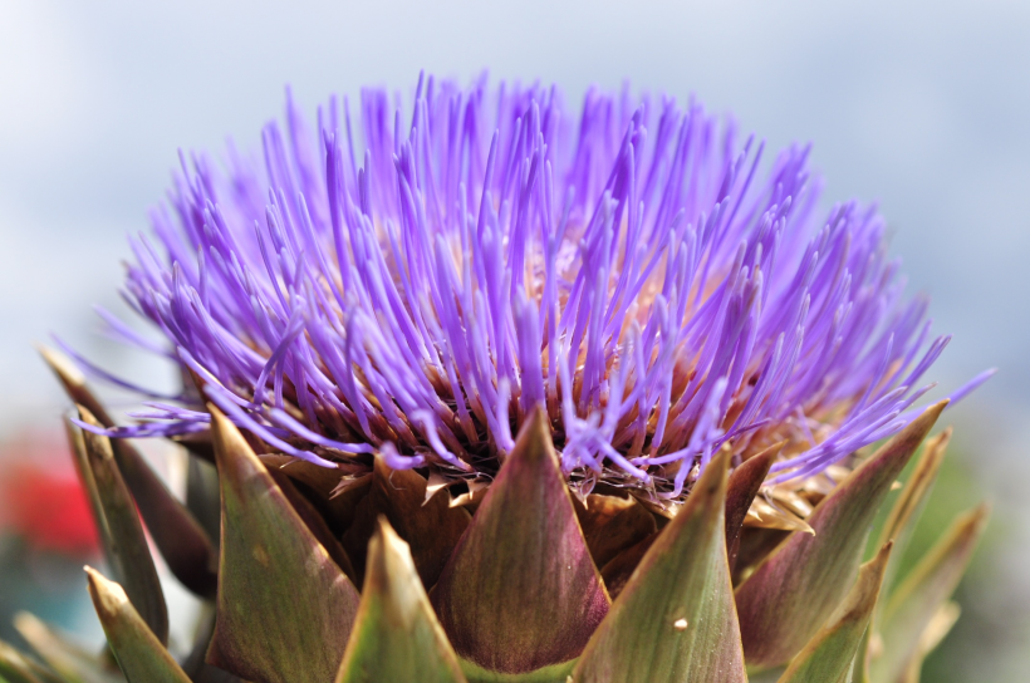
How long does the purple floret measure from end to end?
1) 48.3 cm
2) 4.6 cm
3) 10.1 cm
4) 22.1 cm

3) 10.1 cm

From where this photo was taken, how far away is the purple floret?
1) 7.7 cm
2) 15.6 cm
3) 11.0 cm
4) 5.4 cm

2) 15.6 cm

